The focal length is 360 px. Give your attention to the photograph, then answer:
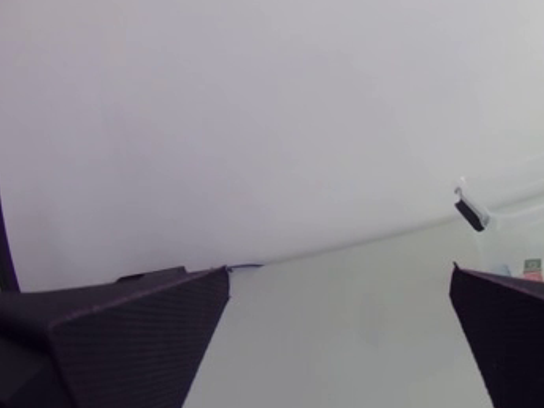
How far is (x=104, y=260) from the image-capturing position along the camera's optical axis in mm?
1027

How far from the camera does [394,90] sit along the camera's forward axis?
693mm

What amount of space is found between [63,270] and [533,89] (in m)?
1.492

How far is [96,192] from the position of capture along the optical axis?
956mm

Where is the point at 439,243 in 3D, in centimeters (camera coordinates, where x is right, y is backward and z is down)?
(33.7, -66.8, 8.4)

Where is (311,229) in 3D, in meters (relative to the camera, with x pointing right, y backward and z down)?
(0.091, -0.833, 0.059)

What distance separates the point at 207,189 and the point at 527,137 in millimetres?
769

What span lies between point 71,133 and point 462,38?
104.8 cm

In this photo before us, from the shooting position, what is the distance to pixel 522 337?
2.28 inches

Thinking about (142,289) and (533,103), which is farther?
(533,103)

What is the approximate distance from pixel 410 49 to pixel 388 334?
22.16 inches

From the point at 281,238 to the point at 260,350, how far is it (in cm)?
34.7

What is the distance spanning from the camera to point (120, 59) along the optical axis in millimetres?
816

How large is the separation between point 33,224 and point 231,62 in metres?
0.921

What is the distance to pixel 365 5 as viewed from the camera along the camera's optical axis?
651 millimetres

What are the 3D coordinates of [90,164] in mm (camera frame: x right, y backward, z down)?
(-527, -933, -104)

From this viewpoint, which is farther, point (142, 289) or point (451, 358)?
point (451, 358)

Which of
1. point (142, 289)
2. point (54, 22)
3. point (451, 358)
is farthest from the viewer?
point (54, 22)

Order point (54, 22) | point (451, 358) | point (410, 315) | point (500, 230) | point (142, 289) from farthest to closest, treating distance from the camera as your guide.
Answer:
point (54, 22)
point (410, 315)
point (451, 358)
point (500, 230)
point (142, 289)

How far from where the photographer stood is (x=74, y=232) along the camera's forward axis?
102.8cm

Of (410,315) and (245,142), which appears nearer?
(410,315)

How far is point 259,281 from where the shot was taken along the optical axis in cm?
80.4

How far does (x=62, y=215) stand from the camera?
1.022 metres
